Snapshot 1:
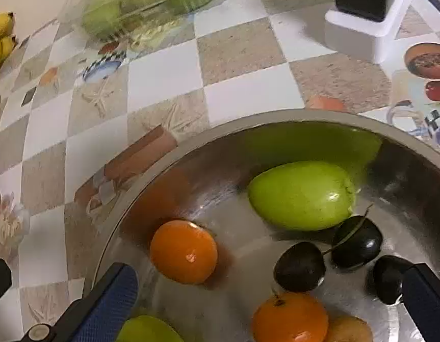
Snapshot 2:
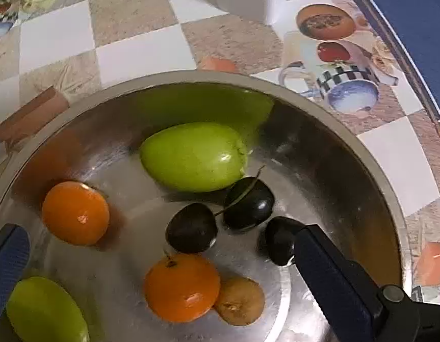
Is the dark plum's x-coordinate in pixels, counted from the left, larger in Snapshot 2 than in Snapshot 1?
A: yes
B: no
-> B
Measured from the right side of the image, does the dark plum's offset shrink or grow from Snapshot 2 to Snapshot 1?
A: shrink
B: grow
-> A
